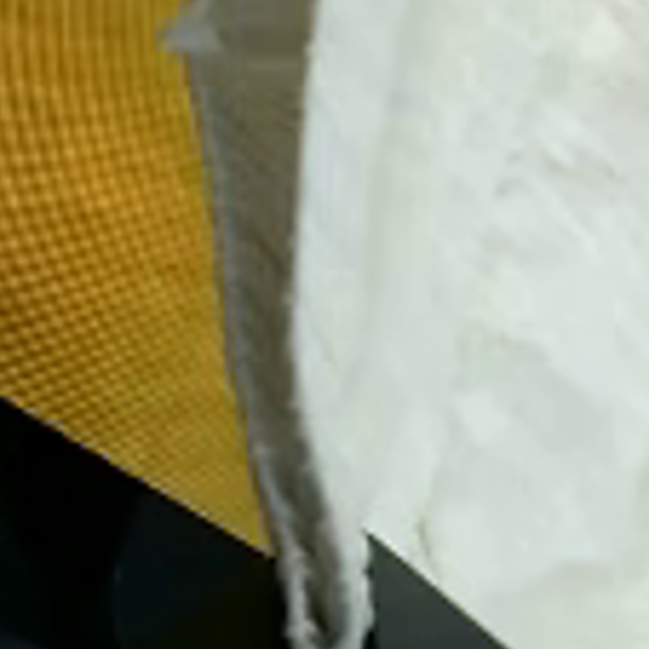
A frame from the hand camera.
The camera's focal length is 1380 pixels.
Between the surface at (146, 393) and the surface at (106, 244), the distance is 0.030 m.
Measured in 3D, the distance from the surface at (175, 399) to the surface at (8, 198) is 0.049 m.
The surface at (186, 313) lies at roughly 0.264 m from the camera.
